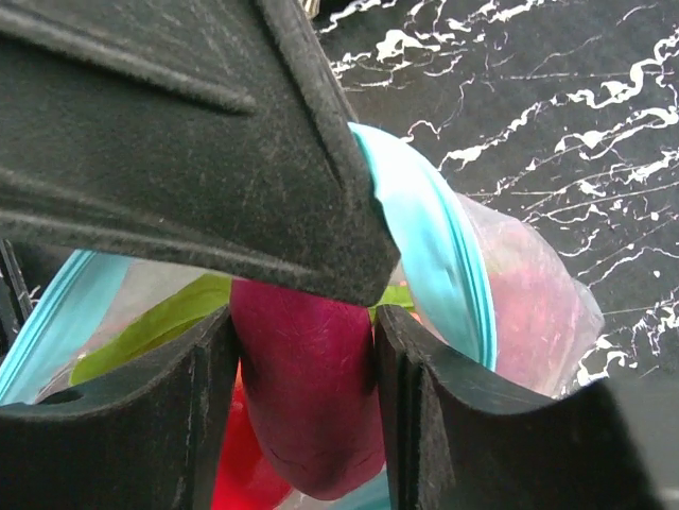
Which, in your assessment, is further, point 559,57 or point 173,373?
point 559,57

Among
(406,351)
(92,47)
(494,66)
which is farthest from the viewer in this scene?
(494,66)

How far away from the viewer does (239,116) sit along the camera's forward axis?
0.061 m

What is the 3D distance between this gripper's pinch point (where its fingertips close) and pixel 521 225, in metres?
0.255

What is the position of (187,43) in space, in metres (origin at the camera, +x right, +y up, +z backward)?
(-0.019, 0.026, -0.056)

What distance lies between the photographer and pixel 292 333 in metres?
0.116

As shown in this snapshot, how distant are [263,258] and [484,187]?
32.7 centimetres

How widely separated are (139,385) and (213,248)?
0.031 m

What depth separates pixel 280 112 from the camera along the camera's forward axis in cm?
6.2

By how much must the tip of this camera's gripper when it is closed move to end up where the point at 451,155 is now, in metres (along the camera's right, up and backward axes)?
(0.101, 0.099, -0.226)

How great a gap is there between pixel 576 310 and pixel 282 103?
0.329 meters

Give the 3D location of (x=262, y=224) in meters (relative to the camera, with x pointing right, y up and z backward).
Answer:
(-0.011, 0.004, -0.067)

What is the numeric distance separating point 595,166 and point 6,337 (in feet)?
1.512

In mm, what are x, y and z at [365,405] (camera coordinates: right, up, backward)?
(7, -44, -133)

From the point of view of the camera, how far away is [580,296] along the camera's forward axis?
1.103 ft

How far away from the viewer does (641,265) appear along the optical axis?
35.0 cm

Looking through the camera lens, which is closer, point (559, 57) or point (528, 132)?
point (528, 132)

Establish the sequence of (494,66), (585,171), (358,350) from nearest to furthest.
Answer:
1. (358,350)
2. (585,171)
3. (494,66)

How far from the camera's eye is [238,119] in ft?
0.200

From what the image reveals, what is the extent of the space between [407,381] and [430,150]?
31.0cm

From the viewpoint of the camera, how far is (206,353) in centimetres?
10.1

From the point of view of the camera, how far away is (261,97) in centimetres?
6.0

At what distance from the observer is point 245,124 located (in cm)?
6.1

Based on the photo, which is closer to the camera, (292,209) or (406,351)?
(292,209)

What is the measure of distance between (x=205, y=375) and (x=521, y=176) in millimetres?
335

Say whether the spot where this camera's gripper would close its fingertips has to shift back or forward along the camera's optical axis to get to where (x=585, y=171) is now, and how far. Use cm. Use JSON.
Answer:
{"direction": "forward", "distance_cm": 22.7}

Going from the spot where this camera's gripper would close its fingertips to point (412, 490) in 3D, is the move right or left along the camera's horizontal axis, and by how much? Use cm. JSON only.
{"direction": "right", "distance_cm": 2.5}
